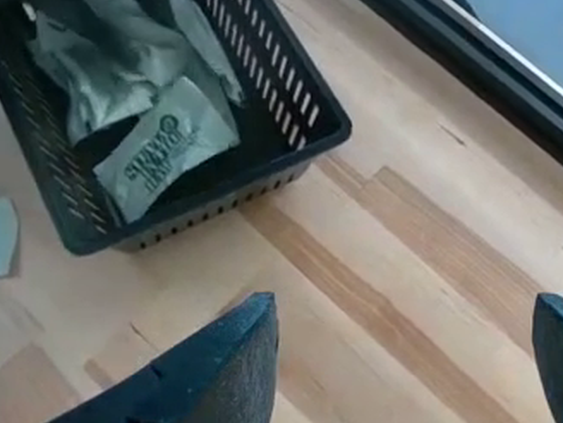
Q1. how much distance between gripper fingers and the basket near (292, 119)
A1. ~0.162 metres

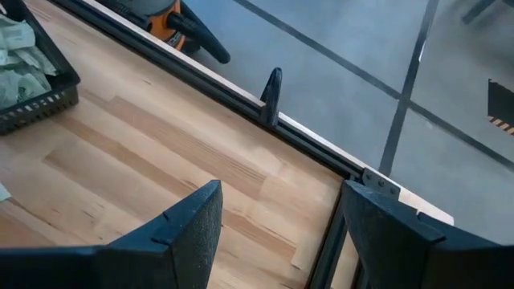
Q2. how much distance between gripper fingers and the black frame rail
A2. ~0.261 metres

